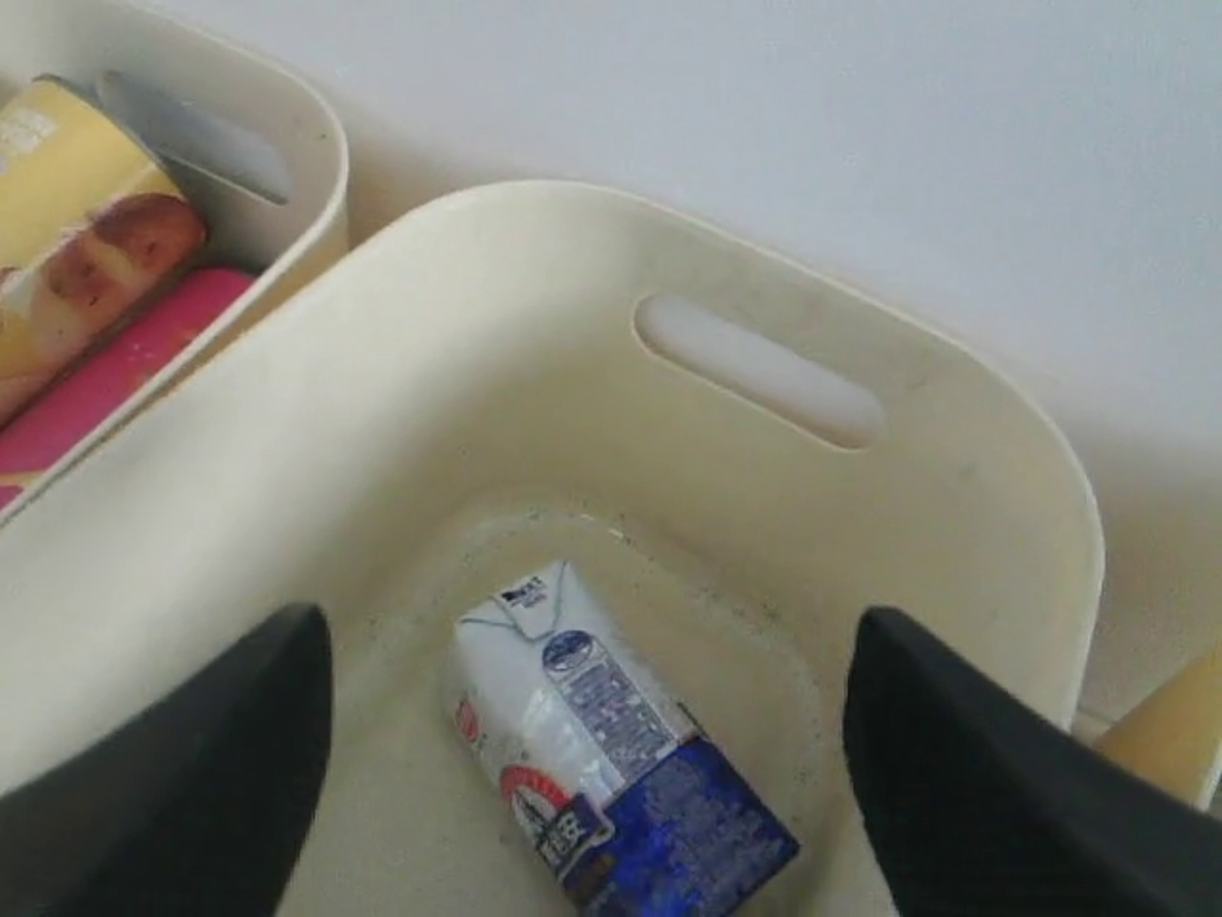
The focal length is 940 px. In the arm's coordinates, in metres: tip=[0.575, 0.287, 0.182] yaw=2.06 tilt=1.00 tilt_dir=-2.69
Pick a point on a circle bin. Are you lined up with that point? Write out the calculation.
Circle bin: at (371, 459)
Going straight down, the gripper lands at: (559, 905)
Gap right in the picture ≈ -0.058 m
Gap up in the picture ≈ 0.102 m
Picture right, in the arm's axes = (cos(yaw), sin(yaw)) = (cos(2.06), sin(2.06)) = (-0.470, 0.883)
Picture up, in the arm's axes = (-sin(yaw), cos(yaw)) = (-0.883, -0.470)
Move = gap right · picture right + gap up · picture up = -0.058 · (-0.470, 0.883) + 0.102 · (-0.883, -0.470) = (-0.063, -0.099) m
New position = tip + move = (0.575, 0.287) + (-0.063, -0.099) = (0.512, 0.188) m
Length of the move = √((-0.063)² + (-0.099)²) = 0.117 m
Lined up (within 0.02 m)? 0.117 ≥ 0.02, so no
